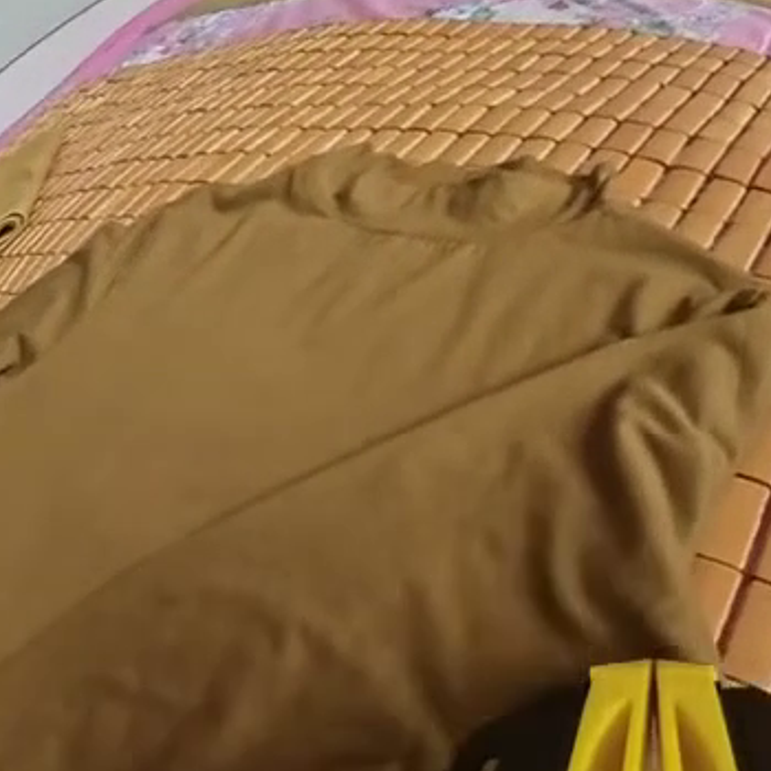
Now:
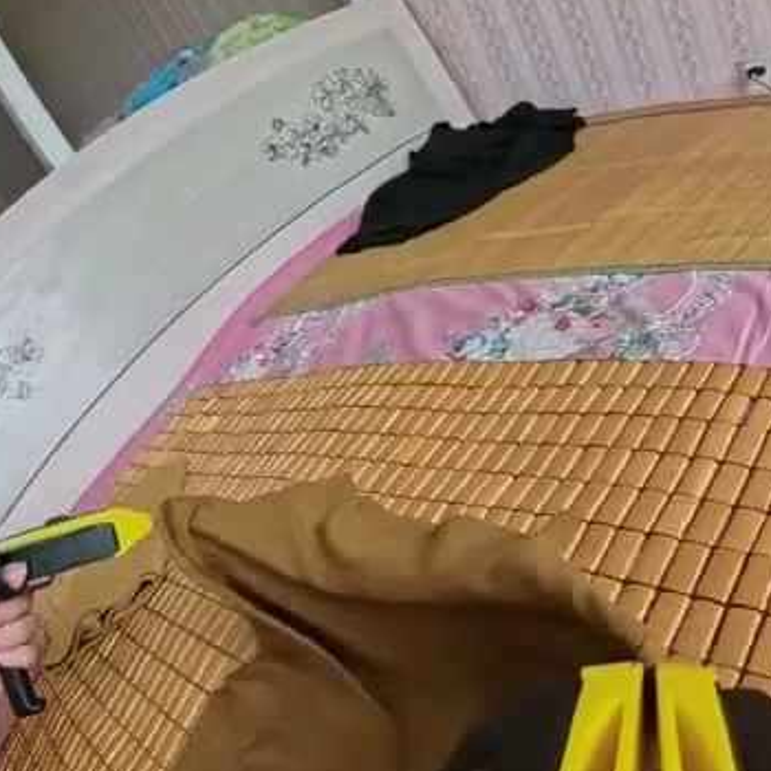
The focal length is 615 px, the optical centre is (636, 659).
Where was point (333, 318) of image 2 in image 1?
[259, 10]
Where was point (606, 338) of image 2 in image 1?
[613, 18]
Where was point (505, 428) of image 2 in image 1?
[499, 61]
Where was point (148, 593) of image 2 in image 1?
[5, 240]
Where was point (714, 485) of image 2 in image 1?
[756, 121]
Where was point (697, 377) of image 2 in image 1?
[721, 54]
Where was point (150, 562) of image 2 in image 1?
[17, 208]
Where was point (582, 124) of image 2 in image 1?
out of view
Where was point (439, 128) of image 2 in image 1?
out of view
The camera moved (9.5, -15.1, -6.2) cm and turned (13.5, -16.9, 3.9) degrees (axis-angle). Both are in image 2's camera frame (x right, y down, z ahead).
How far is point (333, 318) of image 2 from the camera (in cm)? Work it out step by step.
In image 1: (259, 10)
Lens distortion: too large to triangulate
Depth by eye ≈ 78.2 cm
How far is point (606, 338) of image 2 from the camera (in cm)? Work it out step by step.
In image 1: (613, 18)
Lens distortion: too large to triangulate
Depth by eye ≈ 52.3 cm
